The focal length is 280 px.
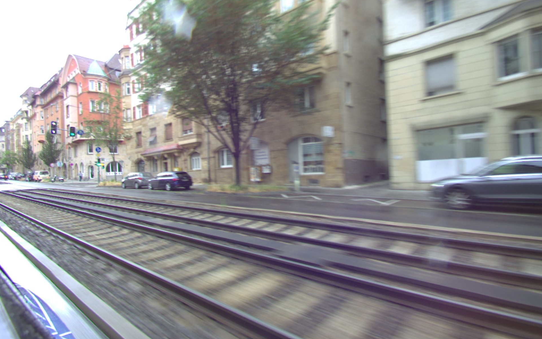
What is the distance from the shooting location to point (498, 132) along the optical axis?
12.2 meters

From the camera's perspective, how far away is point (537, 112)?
11447 mm

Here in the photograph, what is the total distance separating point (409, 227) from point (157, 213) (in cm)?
1198

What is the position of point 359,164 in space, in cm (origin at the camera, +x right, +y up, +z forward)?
(594, 32, 1908)

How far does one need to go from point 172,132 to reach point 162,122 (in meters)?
2.39

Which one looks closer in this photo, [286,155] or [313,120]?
[313,120]

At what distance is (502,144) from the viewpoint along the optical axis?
39.9 ft

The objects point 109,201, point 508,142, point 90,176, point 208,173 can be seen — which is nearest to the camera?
point 508,142

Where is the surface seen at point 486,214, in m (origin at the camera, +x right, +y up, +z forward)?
(6.45, -1.30, 8.57)

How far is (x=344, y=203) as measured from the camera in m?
11.9

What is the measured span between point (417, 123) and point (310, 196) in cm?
634

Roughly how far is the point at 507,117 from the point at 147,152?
30978 mm

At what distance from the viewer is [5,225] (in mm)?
8591

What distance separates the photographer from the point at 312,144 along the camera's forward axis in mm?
18525

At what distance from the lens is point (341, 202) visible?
1214 cm

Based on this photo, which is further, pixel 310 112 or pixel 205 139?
pixel 205 139

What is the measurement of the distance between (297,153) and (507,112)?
11.0m

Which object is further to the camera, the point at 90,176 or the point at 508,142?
the point at 90,176

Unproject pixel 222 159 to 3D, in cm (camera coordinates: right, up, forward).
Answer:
(-430, 90, 2507)

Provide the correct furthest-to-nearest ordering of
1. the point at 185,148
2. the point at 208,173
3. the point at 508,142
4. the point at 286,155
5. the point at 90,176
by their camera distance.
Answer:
the point at 90,176
the point at 185,148
the point at 208,173
the point at 286,155
the point at 508,142

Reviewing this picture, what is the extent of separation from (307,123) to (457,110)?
814 centimetres

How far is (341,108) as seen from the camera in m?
17.4

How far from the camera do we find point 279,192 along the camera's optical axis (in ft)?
51.8
